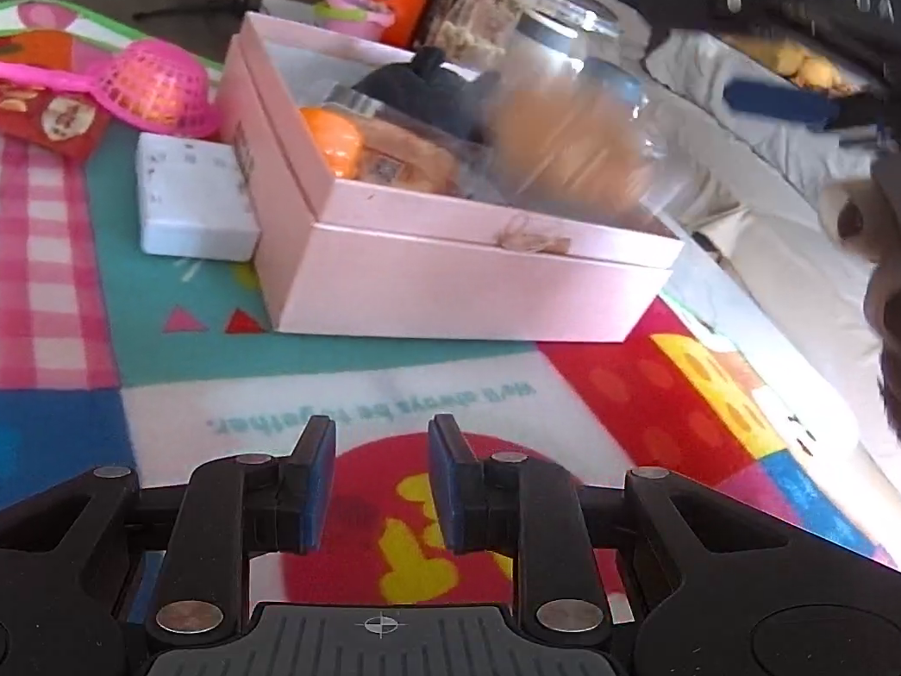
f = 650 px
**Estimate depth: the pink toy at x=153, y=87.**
It's about 0.315 m away.

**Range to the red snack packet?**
It's 0.281 m away.

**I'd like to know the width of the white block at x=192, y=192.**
I'd estimate 0.049 m.

